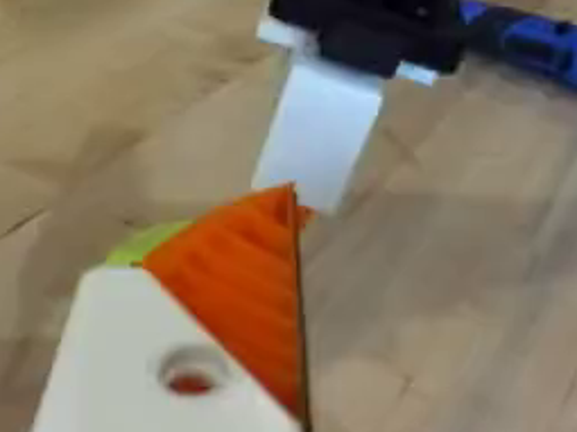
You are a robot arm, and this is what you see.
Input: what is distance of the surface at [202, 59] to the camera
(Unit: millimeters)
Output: Roughly 579 millimeters from the viewpoint.
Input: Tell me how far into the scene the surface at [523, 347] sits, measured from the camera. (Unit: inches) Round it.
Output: Approximately 15 inches.
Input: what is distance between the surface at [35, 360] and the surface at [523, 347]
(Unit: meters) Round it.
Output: Just about 0.22 meters.
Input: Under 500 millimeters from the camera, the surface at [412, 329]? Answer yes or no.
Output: Yes
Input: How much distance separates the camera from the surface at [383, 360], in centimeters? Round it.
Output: It's roughly 38 centimeters from the lens.
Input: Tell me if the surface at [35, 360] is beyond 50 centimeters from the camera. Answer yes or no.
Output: No
